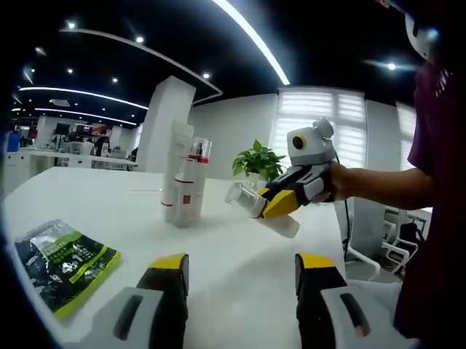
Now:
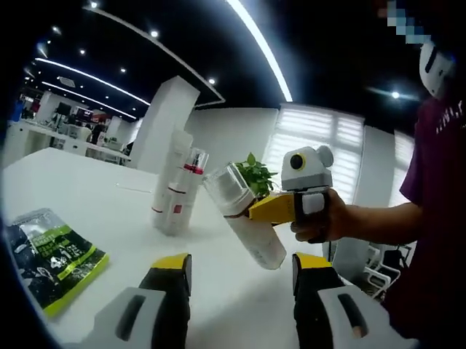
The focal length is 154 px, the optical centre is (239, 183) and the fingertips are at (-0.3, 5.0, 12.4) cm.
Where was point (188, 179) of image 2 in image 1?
[193, 169]
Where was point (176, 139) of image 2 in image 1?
[177, 131]
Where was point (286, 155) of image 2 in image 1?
[288, 137]
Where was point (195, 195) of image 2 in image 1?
[203, 183]
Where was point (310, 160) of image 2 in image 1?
[310, 139]
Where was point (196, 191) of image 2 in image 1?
[204, 180]
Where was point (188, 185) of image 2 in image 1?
[194, 174]
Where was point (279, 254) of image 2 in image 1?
[292, 226]
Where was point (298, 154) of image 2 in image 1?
[298, 136]
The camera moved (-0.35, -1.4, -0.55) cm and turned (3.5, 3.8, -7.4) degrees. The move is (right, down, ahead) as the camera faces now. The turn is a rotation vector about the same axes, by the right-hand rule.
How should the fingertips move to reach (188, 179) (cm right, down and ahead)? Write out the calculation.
Same point in image 1: (193, 169)
Lens distortion: small
With the camera's turn undone = (193, 169) rotated by (-3.5, -3.8, 7.4) degrees = (184, 172)
Shift in y = 172 - 179 = -7 px, too small to triangulate
Estimated depth ≈ 25.9 cm
Right of the camera ≈ -8.9 cm
Down from the camera ≈ -0.7 cm
From the fingertips = (right, down, depth) - fingertips = (-8.9, -0.7, 25.9) - (-0.3, 5.0, 12.4) = (-8.6, -5.7, 13.5) cm
If I closed now, would that point be between the fingertips? no
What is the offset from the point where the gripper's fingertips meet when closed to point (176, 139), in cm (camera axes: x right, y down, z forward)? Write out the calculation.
Same point in image 1: (177, 131)
Lens distortion: small
With the camera's turn undone = (177, 131) rotated by (-3.5, -3.8, 7.4) degrees = (173, 132)
Shift in y = 132 - 139 = -7 px, too small to triangulate
Estimated depth ≈ 24.7 cm
Right of the camera ≈ -11.1 cm
Down from the camera ≈ -7.9 cm
From the fingertips = (right, down, depth) - fingertips = (-11.1, -7.9, 24.7) - (-0.3, 5.0, 12.4) = (-10.8, -12.9, 12.3) cm
If I closed now, would that point be between the fingertips? no
